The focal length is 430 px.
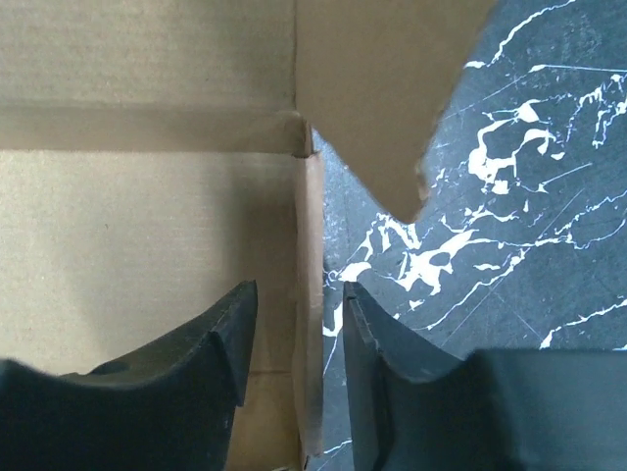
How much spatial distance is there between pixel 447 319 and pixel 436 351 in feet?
0.38

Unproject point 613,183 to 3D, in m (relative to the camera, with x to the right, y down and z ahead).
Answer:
(0.140, -0.024, 0.194)

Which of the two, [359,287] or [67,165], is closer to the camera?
[359,287]

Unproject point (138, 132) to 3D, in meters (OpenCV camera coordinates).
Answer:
(-0.064, -0.037, 0.156)

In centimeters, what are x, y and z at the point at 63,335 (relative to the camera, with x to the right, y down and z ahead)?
(-10.0, 4.0, 16.9)

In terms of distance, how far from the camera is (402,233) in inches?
7.22

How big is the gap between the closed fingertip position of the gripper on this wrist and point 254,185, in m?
0.05

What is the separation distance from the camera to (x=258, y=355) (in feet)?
0.58

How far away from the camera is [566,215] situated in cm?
19.3

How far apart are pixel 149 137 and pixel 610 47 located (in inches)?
7.90

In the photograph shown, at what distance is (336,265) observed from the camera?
0.18 m

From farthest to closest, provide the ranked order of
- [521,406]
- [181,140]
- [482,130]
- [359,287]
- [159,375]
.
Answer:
[482,130] > [181,140] > [359,287] > [159,375] > [521,406]

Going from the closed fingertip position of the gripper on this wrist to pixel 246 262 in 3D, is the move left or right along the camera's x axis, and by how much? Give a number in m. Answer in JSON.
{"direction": "left", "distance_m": 0.021}

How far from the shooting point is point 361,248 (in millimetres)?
182

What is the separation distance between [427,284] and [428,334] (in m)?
0.02

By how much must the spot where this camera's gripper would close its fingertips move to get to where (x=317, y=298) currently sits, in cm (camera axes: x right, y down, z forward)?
(0.7, 0.4, 0.7)

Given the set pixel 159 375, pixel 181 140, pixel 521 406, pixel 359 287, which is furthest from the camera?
pixel 181 140

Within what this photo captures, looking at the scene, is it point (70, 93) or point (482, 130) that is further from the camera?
point (482, 130)

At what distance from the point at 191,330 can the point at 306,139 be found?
0.09m

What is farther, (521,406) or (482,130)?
(482,130)

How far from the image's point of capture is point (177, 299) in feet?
0.57

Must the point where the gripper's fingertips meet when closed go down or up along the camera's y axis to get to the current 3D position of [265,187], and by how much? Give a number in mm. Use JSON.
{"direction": "up", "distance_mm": 38}

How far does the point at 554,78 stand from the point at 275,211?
0.14 m

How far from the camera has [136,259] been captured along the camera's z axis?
0.556ft

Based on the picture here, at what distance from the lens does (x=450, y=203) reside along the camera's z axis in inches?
7.27

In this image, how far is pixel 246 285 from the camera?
137 mm

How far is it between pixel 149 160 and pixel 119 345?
7.6 centimetres
